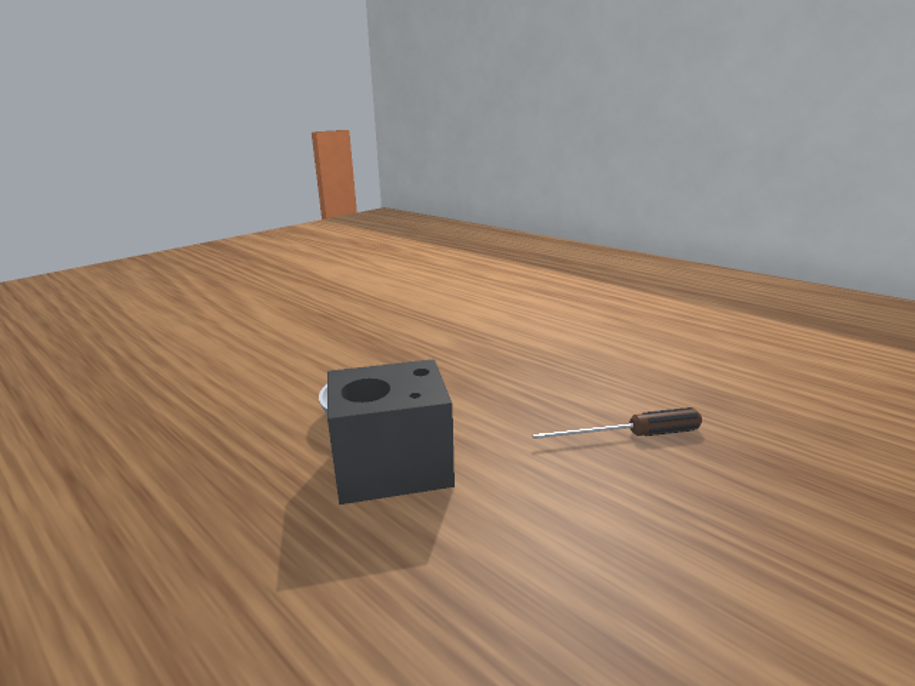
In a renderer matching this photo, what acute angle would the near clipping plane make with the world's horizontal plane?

65 deg

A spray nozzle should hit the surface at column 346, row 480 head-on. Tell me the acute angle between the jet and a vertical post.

90 deg

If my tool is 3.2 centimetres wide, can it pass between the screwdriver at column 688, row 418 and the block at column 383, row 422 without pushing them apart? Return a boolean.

true

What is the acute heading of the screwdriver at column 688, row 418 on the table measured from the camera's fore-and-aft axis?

81 deg

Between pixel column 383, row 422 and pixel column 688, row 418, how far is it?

24.5 centimetres

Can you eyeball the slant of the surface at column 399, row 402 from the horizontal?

1 deg

